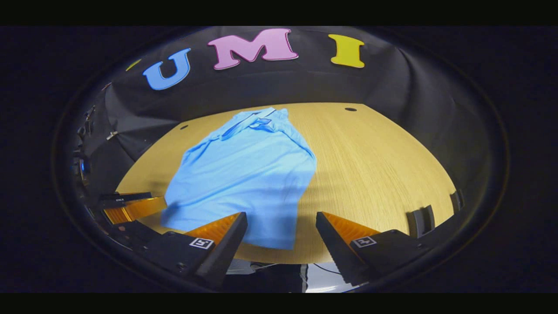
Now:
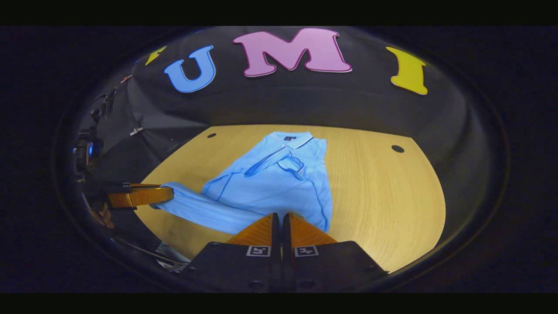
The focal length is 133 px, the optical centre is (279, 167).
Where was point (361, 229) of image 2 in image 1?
[340, 153]
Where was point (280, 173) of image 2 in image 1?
[253, 132]
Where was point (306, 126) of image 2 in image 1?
[268, 105]
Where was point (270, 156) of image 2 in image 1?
[241, 122]
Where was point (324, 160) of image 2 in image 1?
[288, 120]
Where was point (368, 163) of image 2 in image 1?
[326, 118]
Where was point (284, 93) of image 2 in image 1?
[246, 79]
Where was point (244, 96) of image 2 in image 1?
[213, 87]
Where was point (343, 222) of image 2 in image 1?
[321, 151]
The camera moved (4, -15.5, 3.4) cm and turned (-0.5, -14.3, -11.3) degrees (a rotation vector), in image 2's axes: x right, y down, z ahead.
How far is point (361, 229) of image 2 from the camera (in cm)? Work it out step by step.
In image 1: (340, 153)
Lens distortion: too large to triangulate
Depth ≈ 20.9 cm
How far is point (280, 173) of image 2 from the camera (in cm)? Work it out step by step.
In image 1: (253, 132)
Lens distortion: too large to triangulate
Depth ≈ 37.0 cm
